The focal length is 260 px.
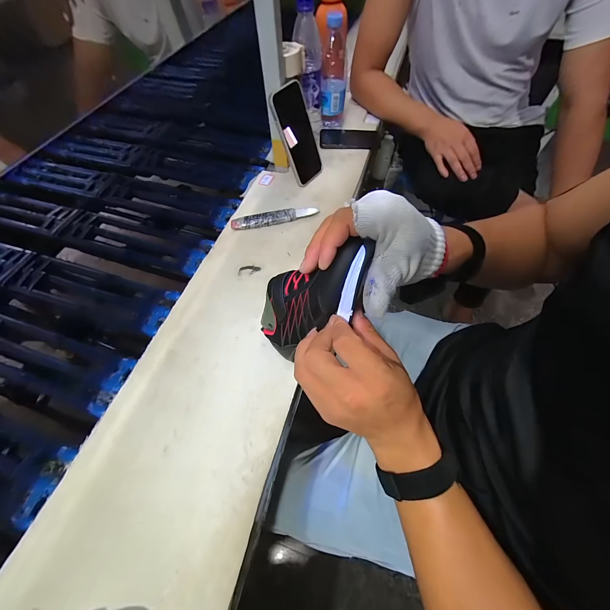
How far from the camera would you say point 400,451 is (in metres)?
0.239

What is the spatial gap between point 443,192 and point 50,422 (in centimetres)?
96.9

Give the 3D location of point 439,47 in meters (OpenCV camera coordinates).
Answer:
(0.315, -0.601, 0.602)

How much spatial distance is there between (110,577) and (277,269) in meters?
0.406

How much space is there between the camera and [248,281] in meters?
0.430

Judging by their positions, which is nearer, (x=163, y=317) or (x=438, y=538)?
(x=438, y=538)

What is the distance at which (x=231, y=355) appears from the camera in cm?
37.0

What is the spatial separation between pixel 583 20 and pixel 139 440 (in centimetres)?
104.5

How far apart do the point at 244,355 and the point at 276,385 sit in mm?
63

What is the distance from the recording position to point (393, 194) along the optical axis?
23.4 centimetres

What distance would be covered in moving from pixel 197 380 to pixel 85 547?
0.192 meters

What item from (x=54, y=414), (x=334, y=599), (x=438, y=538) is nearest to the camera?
(x=438, y=538)

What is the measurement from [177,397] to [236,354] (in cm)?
9.3

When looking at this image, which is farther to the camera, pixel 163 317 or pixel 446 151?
pixel 446 151

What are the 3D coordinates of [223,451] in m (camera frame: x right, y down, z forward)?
(-0.099, 0.177, 0.311)

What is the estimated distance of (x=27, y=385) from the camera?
417 mm

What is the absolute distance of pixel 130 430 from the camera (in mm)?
323

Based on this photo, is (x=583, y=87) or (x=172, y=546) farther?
(x=583, y=87)

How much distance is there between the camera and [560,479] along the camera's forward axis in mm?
184

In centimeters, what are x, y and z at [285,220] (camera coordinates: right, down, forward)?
(-3.6, -16.0, 48.7)

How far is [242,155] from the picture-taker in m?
0.744

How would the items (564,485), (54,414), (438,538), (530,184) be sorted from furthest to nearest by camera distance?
(530,184), (54,414), (438,538), (564,485)

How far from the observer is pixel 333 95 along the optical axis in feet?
1.926
